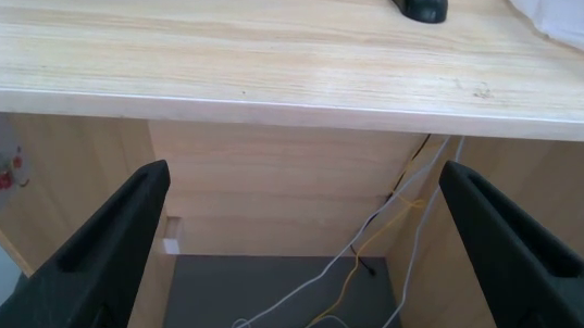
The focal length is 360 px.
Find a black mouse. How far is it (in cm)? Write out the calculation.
Location: (419, 0)
Opposite edges: (394, 3), (447, 3)
Span in the image = 447 - 394 = 53 px
Actual span ≈ 5.6 cm
Distance from the camera = focal length × actual span / span in the image = 360 × 5.6 / 53 = 38.0 cm
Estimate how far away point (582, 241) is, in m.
0.544
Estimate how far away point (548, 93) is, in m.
0.300
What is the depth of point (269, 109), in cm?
25.8
